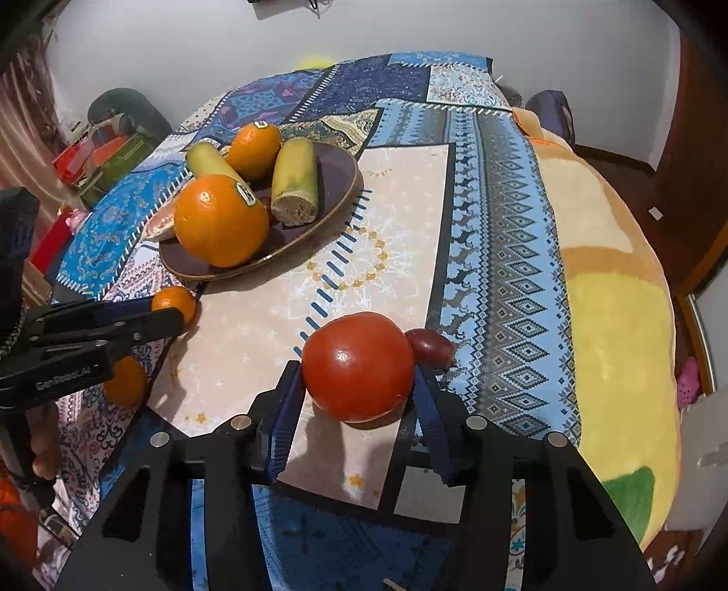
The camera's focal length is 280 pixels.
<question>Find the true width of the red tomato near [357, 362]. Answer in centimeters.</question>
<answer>~4.5 cm</answer>
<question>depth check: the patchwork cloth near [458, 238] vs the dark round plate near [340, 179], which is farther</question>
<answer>The dark round plate</answer>
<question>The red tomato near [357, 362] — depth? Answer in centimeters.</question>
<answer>~10.3 cm</answer>
